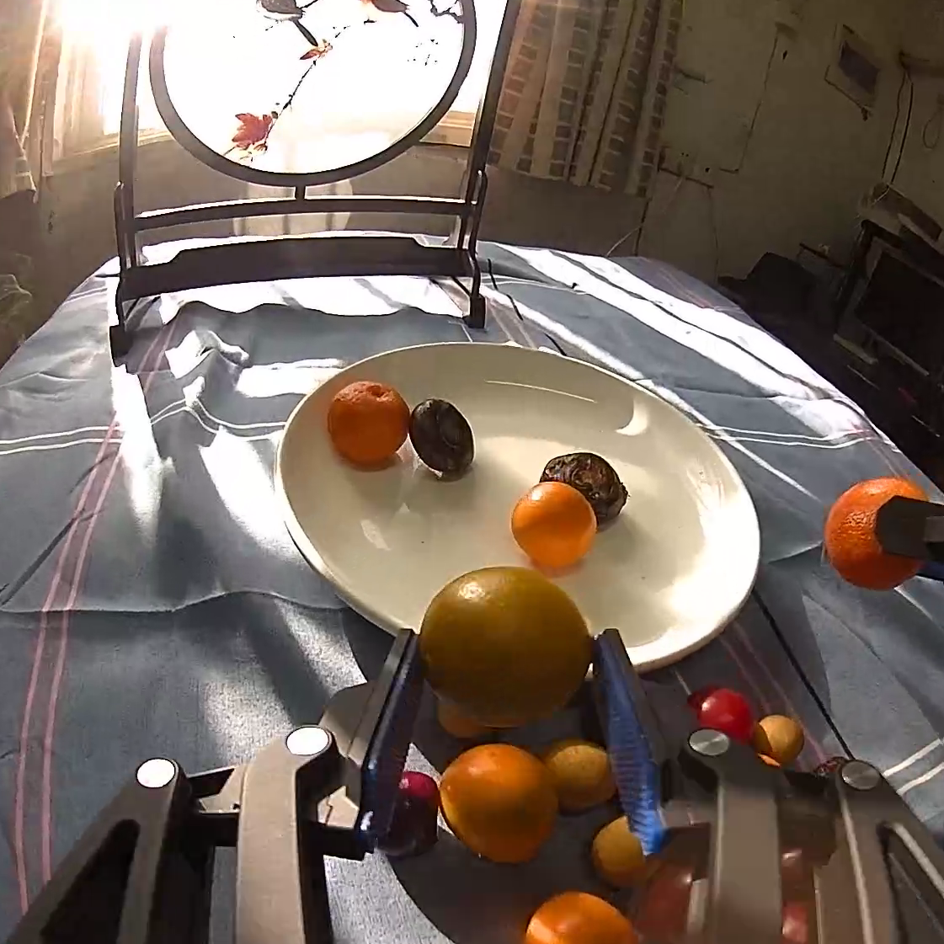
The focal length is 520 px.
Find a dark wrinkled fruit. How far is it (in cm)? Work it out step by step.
Location: (439, 433)
Edges: (423, 401), (459, 472)
Size in pixels = √((459 - 423)² + (472 - 401)²) = 80 px
True size ≈ 4.4 cm
Depth = focal length × true size / size in pixels = 520 × 4.4 / 80 = 28.6 cm
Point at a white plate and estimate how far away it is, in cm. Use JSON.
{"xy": [669, 573], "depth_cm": 26.1}
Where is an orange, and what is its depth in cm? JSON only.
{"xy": [856, 554], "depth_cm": 14.5}
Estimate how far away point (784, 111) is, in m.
1.005
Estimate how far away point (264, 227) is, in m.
0.901
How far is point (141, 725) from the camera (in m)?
0.153
